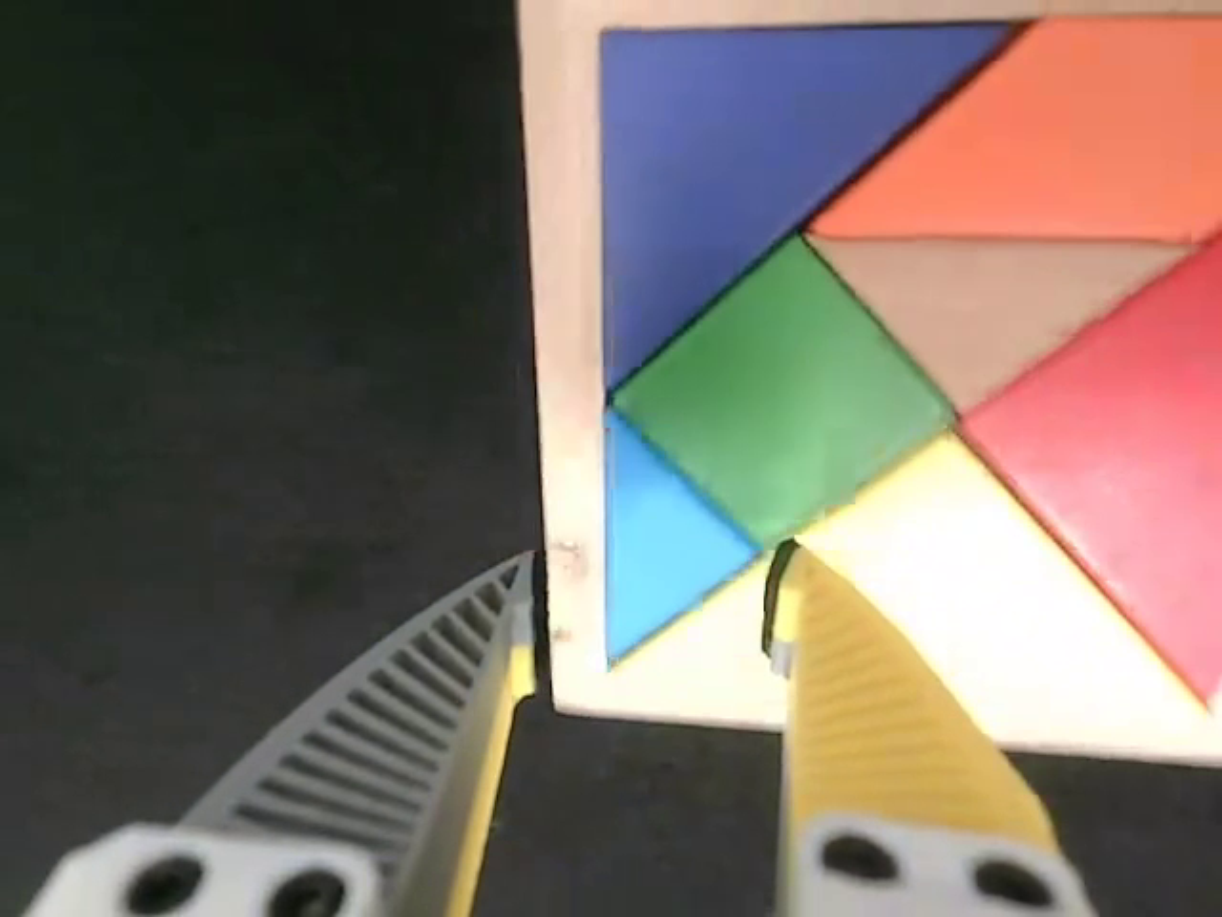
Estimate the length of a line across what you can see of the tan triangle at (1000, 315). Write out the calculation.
True span ~ 2.2 cm
Endpoints: (1000, 389), (1002, 240)
Span in the image = sqrt((1002 - 1000)**2 + (389 - 240)**2) = 149 px
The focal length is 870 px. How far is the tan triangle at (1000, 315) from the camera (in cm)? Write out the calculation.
Depth = focal length * true span / span in the image = 870 * 2.2 / 149 = 12.8 cm
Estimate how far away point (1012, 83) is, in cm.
11.0
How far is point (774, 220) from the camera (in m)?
0.122
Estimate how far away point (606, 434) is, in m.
0.141
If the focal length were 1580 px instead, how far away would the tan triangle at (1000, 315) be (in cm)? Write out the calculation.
Depth = focal length * true span / span in the image = 1580 * 2.2 / 149 = 23.3 cm
